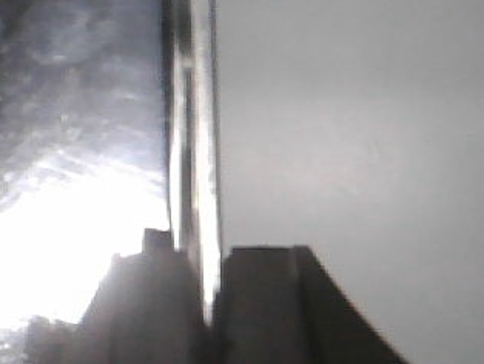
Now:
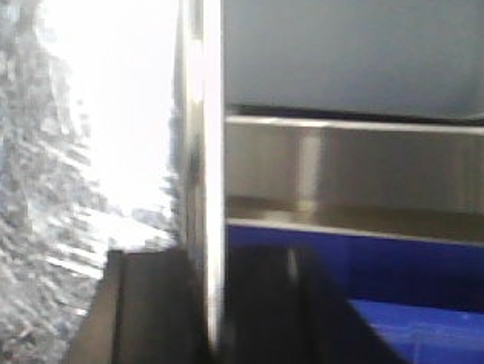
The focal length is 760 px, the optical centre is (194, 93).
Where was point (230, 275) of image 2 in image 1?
[228, 273]
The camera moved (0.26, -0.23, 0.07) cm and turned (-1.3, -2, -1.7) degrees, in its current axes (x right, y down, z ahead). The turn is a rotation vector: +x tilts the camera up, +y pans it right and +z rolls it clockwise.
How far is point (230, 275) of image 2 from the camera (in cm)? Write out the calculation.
Same point in image 1: (228, 273)
Lens distortion: small
Without the rotation = (228, 273) rotated by (1.3, 2, 1.7) degrees = (249, 257)
Parallax in x = 249 - 230 = 19 px
Pixels from centre = 249 - 194 = 55 px
Depth = (focal length * move right - pixels from centre * move ahead) / parallax = (760 * 0.26 - 55 * 0.07) / 19 = (197.6 - 3.85) / 19 = 193.75 / 19 = 10.2 cm
